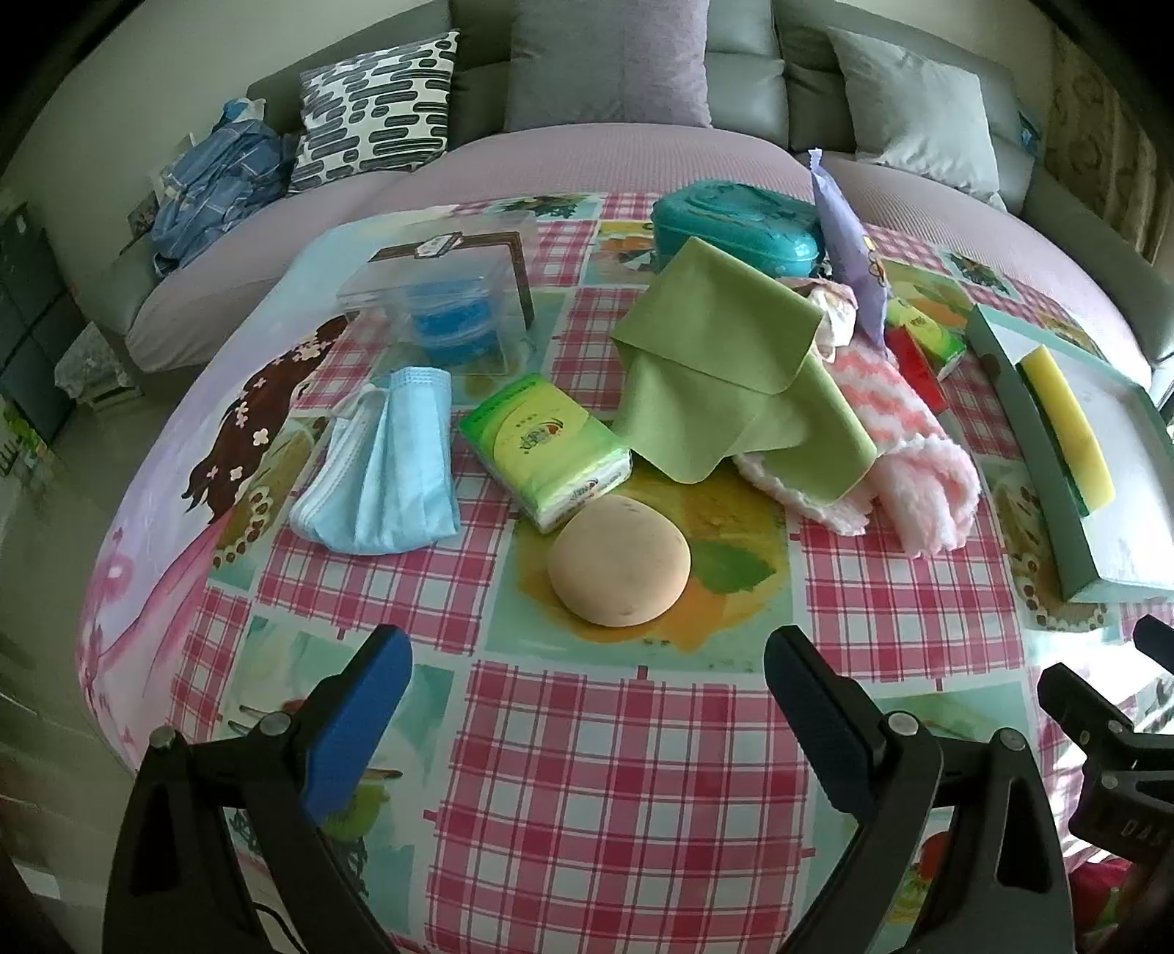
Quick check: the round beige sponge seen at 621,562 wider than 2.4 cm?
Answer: Yes
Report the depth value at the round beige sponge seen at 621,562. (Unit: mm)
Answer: Roughly 156 mm.
